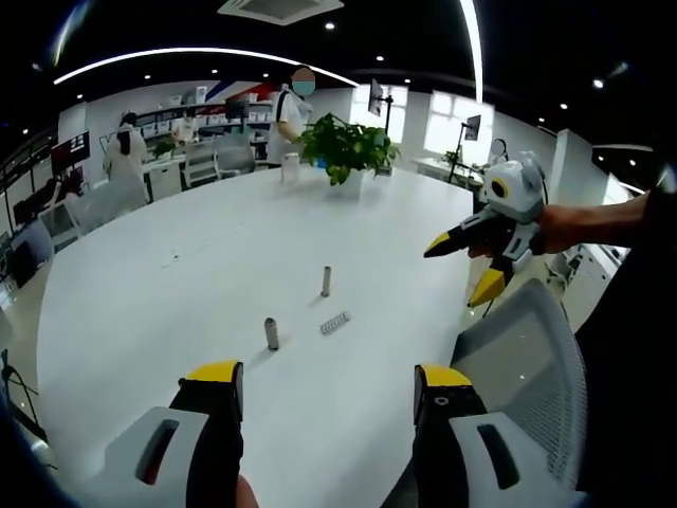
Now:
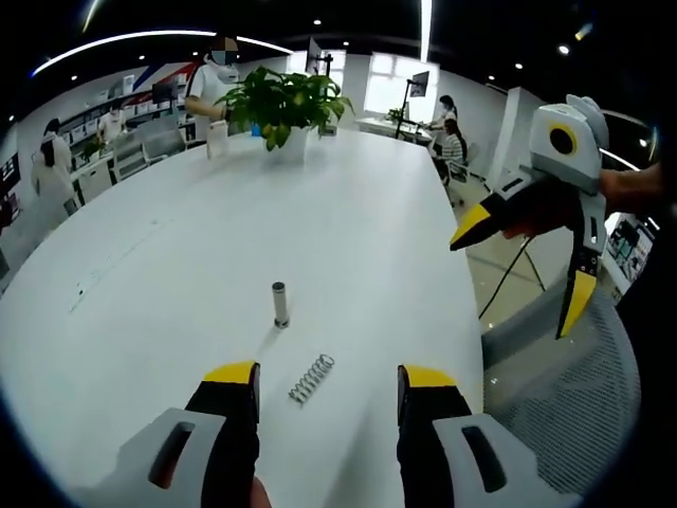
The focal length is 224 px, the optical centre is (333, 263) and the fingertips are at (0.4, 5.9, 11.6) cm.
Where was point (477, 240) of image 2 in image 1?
[443, 254]
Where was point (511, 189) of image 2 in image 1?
[470, 223]
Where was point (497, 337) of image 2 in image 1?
[468, 334]
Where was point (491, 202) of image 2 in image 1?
[453, 231]
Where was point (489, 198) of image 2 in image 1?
[454, 228]
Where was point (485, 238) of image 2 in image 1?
[448, 253]
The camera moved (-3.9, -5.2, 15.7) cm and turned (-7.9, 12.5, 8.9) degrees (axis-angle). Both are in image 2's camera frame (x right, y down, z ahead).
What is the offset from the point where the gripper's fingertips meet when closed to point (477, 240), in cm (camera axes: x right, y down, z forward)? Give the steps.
Same point in image 1: (443, 254)
Lens distortion: too large to triangulate
Depth: about 16.4 cm
Right of the camera: about 12.5 cm
Down from the camera: about -2.0 cm
From the fingertips = (right, down, depth) - fingertips = (12.5, -2.0, 16.4) - (0.4, 5.9, 11.6) = (12.1, -7.9, 4.8) cm
Between the fingers? no
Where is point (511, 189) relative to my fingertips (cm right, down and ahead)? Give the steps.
Same point in image 1: (470, 223)
Lens distortion: too large to triangulate
Depth: about 14.6 cm
Right of the camera: about 16.1 cm
Down from the camera: about -6.7 cm
From the fingertips = (right, down, depth) - fingertips = (16.1, -6.7, 14.6) - (0.4, 5.9, 11.6) = (15.7, -12.6, 3.0) cm
Between the fingers? no
